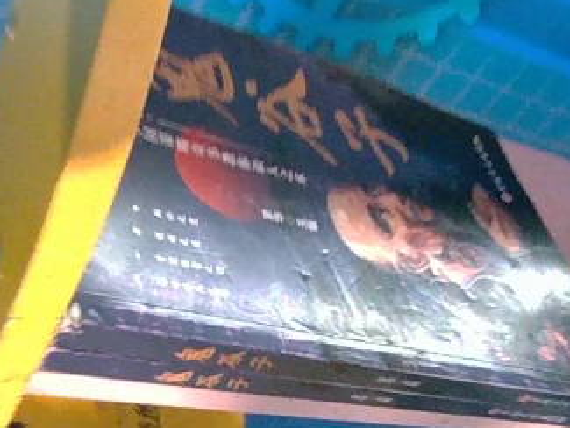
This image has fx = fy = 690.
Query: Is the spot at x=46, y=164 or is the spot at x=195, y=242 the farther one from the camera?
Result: The spot at x=195, y=242.
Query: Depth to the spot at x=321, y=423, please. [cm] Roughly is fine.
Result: Looks like 56 centimeters.
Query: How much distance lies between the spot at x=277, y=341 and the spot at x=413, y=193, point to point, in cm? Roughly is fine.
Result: Looks like 11 centimeters.
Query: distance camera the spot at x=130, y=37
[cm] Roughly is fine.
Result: That's 13 centimeters.
